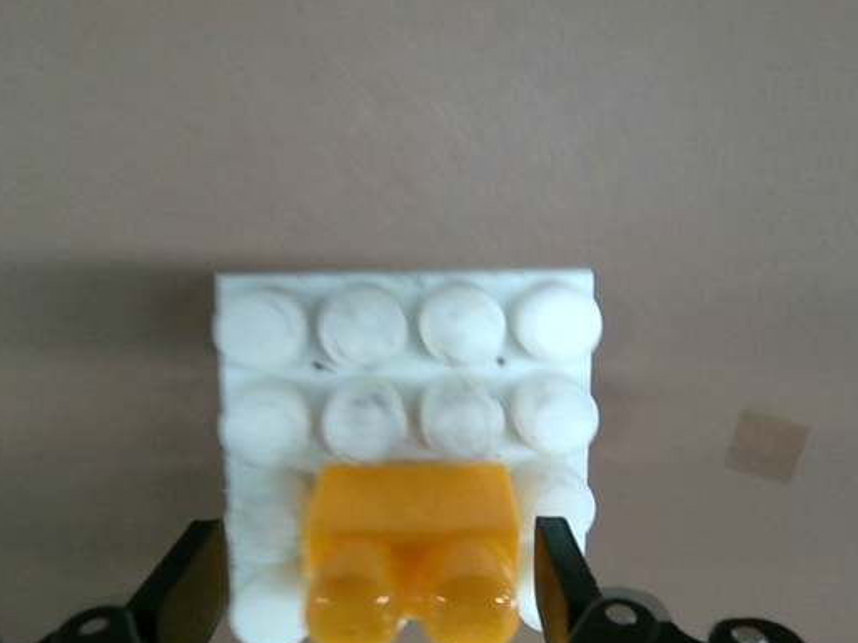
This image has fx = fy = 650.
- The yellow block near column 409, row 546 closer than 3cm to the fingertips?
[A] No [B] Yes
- B
